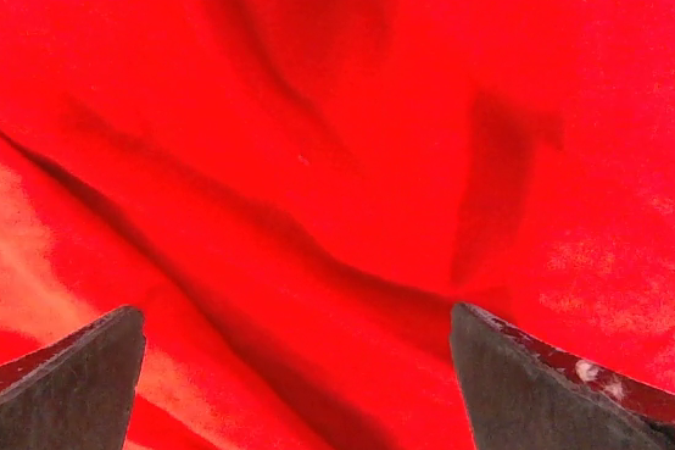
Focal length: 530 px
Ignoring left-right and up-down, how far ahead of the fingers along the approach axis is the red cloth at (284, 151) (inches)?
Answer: 1.7 in.
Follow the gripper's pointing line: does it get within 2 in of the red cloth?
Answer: Yes.
